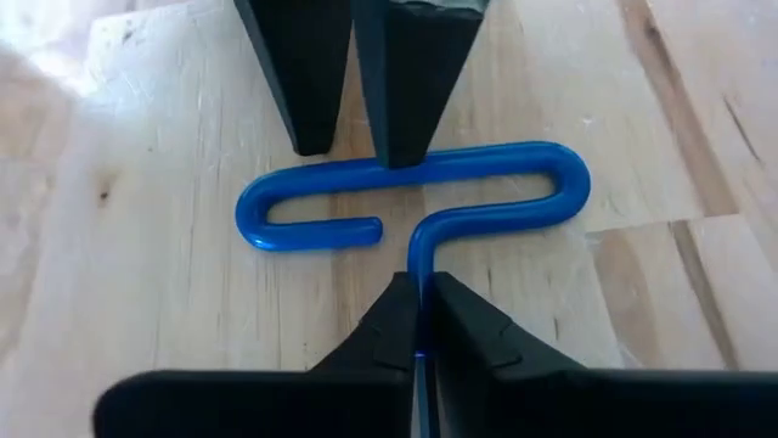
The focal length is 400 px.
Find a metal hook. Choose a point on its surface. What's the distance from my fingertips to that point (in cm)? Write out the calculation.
Where the fingertips would meet: pixel (428, 291), depth ≈ 11.0 cm
Metal hook: pixel (530, 157), depth ≈ 10.5 cm
Forward = object depth − fingertip depth = 10.5 − 11.0 = -0.5 cm
Right of the fingertips ≈ 2.7 cm
Down from the fingertips ≈ -3.6 cm
Distance = √(forward² + right² + down²) = √((-0.5)² + 2.7² + (-3.6)²) = 4.5 cm
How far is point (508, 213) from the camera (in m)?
0.100
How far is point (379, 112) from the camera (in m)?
0.103
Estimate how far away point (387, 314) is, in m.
0.077
